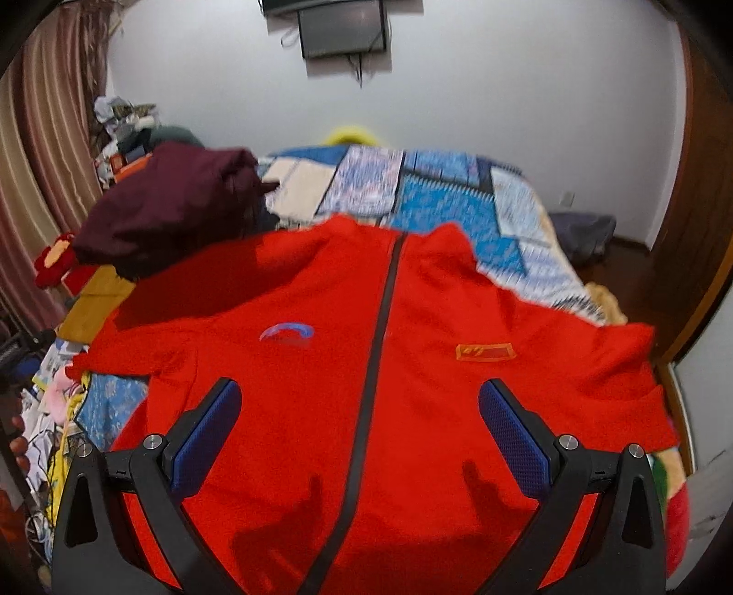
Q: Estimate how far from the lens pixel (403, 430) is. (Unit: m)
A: 0.213 metres.
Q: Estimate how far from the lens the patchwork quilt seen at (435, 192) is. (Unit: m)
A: 0.602 metres.
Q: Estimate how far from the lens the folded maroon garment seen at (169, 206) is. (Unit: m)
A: 0.279 metres.
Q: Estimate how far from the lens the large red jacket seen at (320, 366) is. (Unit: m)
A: 0.275 metres.
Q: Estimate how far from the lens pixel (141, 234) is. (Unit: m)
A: 0.284 metres.
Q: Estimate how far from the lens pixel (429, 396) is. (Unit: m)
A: 0.234 metres.
